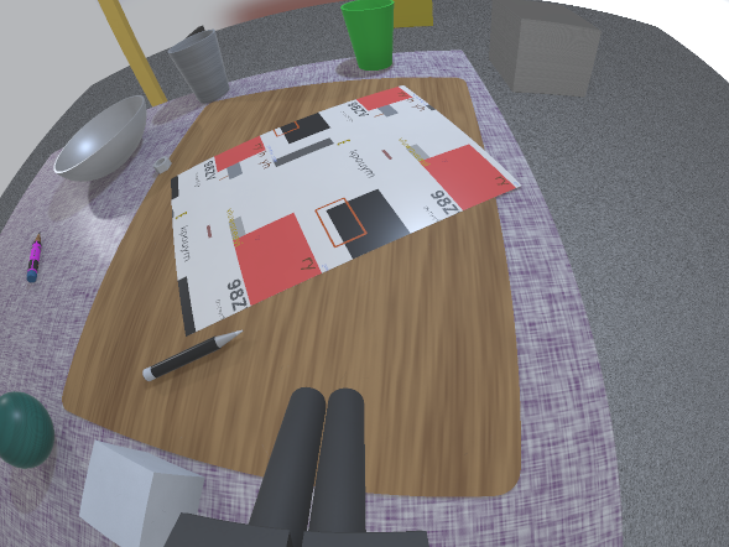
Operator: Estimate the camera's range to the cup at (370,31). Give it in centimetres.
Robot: roughly 36.3 cm
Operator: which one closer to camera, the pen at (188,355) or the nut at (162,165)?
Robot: the pen
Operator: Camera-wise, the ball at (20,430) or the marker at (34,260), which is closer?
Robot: the ball
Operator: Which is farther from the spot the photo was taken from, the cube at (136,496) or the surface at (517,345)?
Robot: the surface at (517,345)
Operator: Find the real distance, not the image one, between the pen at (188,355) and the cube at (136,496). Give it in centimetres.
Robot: roughly 10.6 cm
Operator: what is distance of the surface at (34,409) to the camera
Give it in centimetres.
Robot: roughly 17.2 cm
